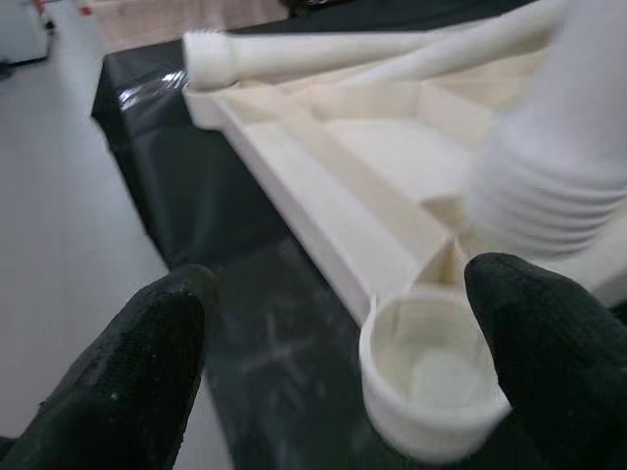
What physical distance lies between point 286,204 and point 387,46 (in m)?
0.250

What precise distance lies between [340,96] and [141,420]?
344mm

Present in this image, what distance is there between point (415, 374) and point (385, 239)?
85mm

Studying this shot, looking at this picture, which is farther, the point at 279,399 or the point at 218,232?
the point at 218,232

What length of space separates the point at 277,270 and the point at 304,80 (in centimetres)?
22.7

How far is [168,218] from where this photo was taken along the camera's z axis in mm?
279

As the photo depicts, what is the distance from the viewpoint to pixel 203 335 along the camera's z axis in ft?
0.297

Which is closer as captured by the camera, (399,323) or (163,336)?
(163,336)

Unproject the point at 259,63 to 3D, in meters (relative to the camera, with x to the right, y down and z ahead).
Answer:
(-0.054, -0.162, 0.362)

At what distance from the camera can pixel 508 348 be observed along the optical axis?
0.081m

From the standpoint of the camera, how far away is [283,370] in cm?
18.0

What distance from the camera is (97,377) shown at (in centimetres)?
6.1

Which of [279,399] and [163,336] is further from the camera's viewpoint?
[279,399]

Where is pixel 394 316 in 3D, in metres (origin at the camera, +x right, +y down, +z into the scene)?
(0.029, 0.029, 0.157)

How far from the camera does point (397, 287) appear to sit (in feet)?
0.582

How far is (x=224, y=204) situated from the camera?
276 millimetres

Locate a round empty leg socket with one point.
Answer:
[430,387]

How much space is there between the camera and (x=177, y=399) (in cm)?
7.5
